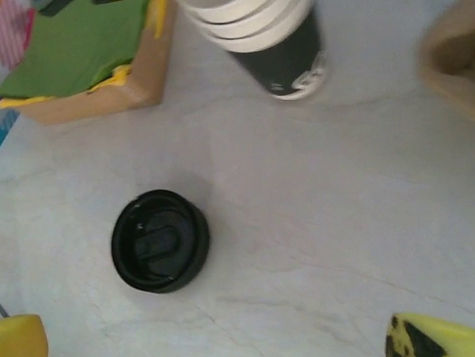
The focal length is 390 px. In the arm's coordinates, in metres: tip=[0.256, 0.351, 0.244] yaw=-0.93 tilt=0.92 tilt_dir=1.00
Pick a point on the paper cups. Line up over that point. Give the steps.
Paper cups: pixel (267, 22)
Where the gripper would land: (347, 338)
Offset right in the picture ~ -0.006 m
Offset up in the picture ~ 0.193 m
Picture right, in the arm's axes = (cos(yaw), sin(yaw)) = (cos(-0.93), sin(-0.93)) = (0.598, -0.802)
Picture up, in the arm's axes = (-sin(yaw), cos(yaw)) = (0.802, 0.598)
Move = offset right * picture right + offset up * picture up = -0.006 * (0.598, -0.802) + 0.193 * (0.802, 0.598) = (0.151, 0.120) m
Goal = tip + move = (0.256, 0.351) + (0.151, 0.120) = (0.407, 0.471) m
Distance to move = sqrt(0.151**2 + 0.120**2) = 0.193 m
Lined up to begin with (within 0.02 m)? 0.193 >= 0.02, so no
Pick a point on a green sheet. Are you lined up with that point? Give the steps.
Green sheet: pixel (77, 46)
Where the gripper would land: (347, 338)
Offset right in the picture ~ -0.252 m
Offset up in the picture ~ 0.325 m
Picture right, in the arm's axes = (cos(yaw), sin(yaw)) = (cos(-0.93), sin(-0.93)) = (0.598, -0.802)
Picture up, in the arm's axes = (-sin(yaw), cos(yaw)) = (0.802, 0.598)
Move = offset right * picture right + offset up * picture up = -0.252 * (0.598, -0.802) + 0.325 * (0.802, 0.598) = (0.110, 0.396) m
Goal = tip + move = (0.256, 0.351) + (0.110, 0.396) = (0.366, 0.747) m
Distance to move = sqrt(0.110**2 + 0.396**2) = 0.411 m
Lined up (within 0.02 m)? 0.411 >= 0.02, so no
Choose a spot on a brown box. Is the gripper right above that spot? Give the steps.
Brown box: pixel (132, 89)
Where the gripper would land: (347, 338)
Offset right in the picture ~ -0.176 m
Offset up in the picture ~ 0.247 m
Picture right, in the arm's axes = (cos(yaw), sin(yaw)) = (cos(-0.93), sin(-0.93)) = (0.598, -0.802)
Picture up, in the arm's axes = (-sin(yaw), cos(yaw)) = (0.802, 0.598)
Move = offset right * picture right + offset up * picture up = -0.176 * (0.598, -0.802) + 0.247 * (0.802, 0.598) = (0.093, 0.289) m
Goal = tip + move = (0.256, 0.351) + (0.093, 0.289) = (0.349, 0.640) m
Distance to move = sqrt(0.093**2 + 0.289**2) = 0.304 m
Lined up (within 0.02 m)? 0.304 >= 0.02, so no
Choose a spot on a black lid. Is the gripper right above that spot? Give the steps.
Black lid: pixel (160, 242)
Where the gripper would land: (347, 338)
Offset right in the picture ~ -0.153 m
Offset up in the picture ~ 0.086 m
Picture right, in the arm's axes = (cos(yaw), sin(yaw)) = (cos(-0.93), sin(-0.93)) = (0.598, -0.802)
Picture up, in the arm's axes = (-sin(yaw), cos(yaw)) = (0.802, 0.598)
Move = offset right * picture right + offset up * picture up = -0.153 * (0.598, -0.802) + 0.086 * (0.802, 0.598) = (-0.023, 0.174) m
Goal = tip + move = (0.256, 0.351) + (-0.023, 0.174) = (0.233, 0.525) m
Distance to move = sqrt((-0.023)**2 + 0.174**2) = 0.176 m
Lined up (within 0.02 m)? 0.176 >= 0.02, so no
